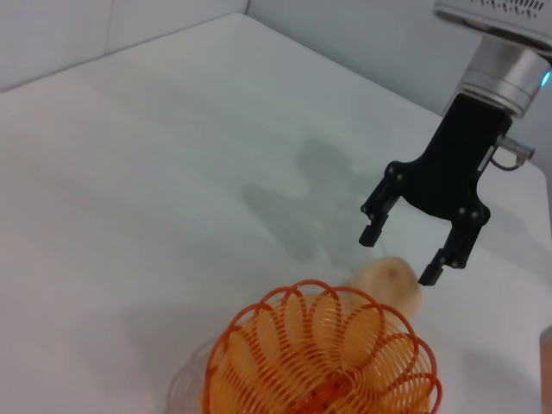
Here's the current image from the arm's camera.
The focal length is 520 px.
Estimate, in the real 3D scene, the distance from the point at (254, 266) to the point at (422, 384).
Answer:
Somewhere around 16.3 cm.
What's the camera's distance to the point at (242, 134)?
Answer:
Approximately 62.4 cm.
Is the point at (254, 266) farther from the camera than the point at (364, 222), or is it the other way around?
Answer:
My answer is the point at (364, 222).
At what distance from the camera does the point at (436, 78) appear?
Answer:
90.6 cm from the camera.
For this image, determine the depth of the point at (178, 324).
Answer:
I'd estimate 38.3 cm.
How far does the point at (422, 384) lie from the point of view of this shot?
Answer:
The depth is 40.1 cm.
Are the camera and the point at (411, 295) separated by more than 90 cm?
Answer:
No
